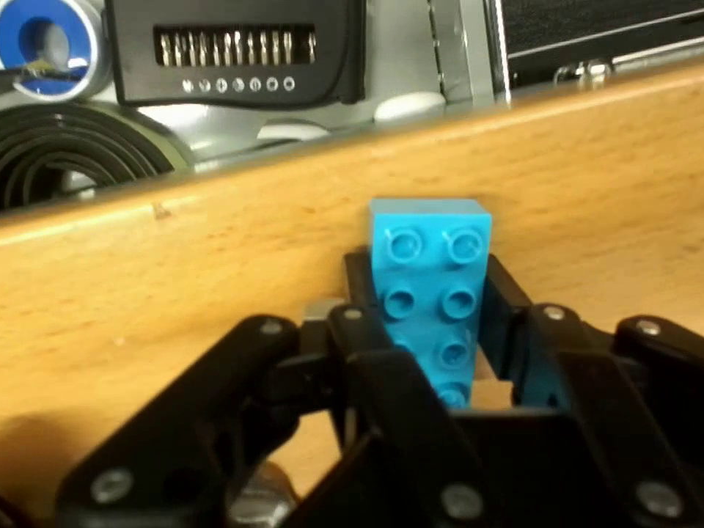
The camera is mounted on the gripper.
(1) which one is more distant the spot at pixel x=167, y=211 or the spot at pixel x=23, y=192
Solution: The spot at pixel x=23, y=192
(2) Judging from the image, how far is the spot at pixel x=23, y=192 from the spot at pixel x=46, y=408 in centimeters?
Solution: ~15.7 cm
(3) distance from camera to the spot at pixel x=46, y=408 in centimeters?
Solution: ~20.4 cm
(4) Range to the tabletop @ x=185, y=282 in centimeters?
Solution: ~18.8 cm
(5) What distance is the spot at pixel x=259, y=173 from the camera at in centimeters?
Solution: ~18.0 cm
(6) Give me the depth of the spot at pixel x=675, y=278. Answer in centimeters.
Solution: ~20.2 cm
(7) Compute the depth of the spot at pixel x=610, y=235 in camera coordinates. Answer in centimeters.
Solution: ~19.4 cm
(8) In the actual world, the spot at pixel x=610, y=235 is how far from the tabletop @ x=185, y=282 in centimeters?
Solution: ~15.1 cm
